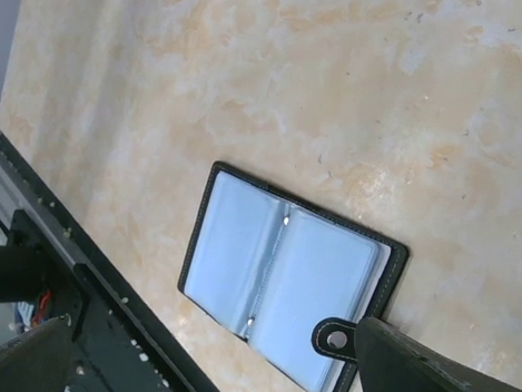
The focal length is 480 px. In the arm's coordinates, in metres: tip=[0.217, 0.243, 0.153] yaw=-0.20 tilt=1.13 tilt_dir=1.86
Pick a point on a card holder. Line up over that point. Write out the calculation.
Card holder: at (288, 267)
Going straight down, the gripper lands at: (408, 312)
Gap right in the picture ≈ -0.071 m
Gap up in the picture ≈ 0.025 m
Picture right, in the arm's axes = (cos(yaw), sin(yaw)) = (cos(-0.20), sin(-0.20)) = (0.980, -0.199)
Picture up, in the arm's axes = (-sin(yaw), cos(yaw)) = (0.199, 0.980)
Move = gap right × picture right + gap up × picture up = -0.071 × (0.980, -0.199) + 0.025 × (0.199, 0.980) = (-0.065, 0.039) m
Goal = tip + move = (0.217, 0.243) + (-0.065, 0.039) = (0.152, 0.282) m
Length of the move = √((-0.065)² + 0.039²) = 0.076 m
Lined up to begin with (within 0.02 m)? 0.076 ≥ 0.02, so no
